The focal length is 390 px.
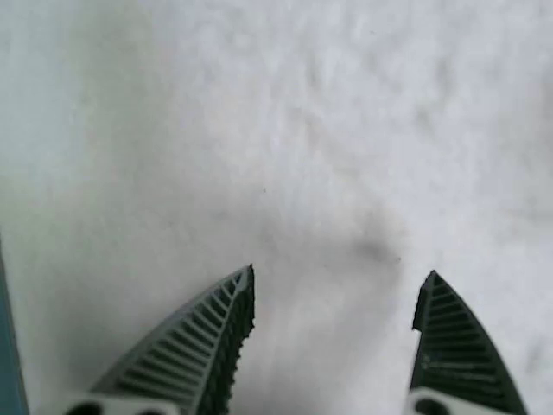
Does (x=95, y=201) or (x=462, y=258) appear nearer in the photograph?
(x=462, y=258)

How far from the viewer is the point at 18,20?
0.539ft

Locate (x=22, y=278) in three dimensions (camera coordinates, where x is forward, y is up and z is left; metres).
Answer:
(0.169, -0.030, 0.111)

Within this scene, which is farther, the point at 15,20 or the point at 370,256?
the point at 15,20

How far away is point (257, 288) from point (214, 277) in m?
0.017

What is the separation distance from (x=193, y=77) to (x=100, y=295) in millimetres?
95

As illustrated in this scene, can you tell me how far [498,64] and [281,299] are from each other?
0.106 meters

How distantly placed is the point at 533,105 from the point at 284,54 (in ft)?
0.270

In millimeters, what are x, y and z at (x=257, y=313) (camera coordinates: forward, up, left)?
(145, -39, 8)

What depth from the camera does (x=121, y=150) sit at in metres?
0.156

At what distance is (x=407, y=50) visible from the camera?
0.130 metres

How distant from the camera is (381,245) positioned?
13.4 cm

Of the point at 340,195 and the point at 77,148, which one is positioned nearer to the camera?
the point at 340,195

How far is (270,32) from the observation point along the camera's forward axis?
140mm

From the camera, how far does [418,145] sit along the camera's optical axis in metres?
0.130

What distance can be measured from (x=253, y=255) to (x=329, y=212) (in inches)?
1.28

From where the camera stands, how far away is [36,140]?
16.4 centimetres

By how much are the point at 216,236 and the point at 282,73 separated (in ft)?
0.212

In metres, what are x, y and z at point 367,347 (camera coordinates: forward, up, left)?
(0.136, -0.048, -0.031)

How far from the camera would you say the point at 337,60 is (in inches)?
5.32

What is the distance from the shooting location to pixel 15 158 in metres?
0.167
